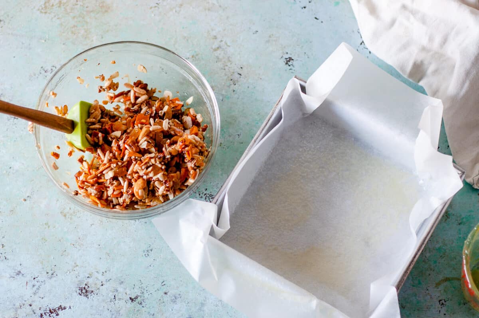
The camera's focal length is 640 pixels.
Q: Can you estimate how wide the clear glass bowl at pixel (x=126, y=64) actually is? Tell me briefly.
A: 20 centimeters
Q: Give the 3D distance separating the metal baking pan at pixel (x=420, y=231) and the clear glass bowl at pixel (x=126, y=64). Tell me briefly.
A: My estimate is 37 centimeters.
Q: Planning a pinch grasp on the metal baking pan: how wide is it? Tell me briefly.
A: Approximately 20 centimeters.
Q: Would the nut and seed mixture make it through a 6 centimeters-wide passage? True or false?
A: false
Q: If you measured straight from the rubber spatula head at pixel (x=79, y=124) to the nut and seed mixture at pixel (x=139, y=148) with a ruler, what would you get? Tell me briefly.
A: 7 centimeters or so.
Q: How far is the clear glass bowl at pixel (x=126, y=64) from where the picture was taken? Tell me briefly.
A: Roughly 72 centimeters.
